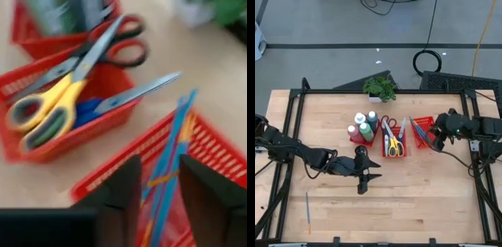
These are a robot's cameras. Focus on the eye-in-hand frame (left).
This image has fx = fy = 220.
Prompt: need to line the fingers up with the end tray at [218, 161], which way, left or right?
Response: Right.

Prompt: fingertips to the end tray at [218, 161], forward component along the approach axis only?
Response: 111 millimetres.

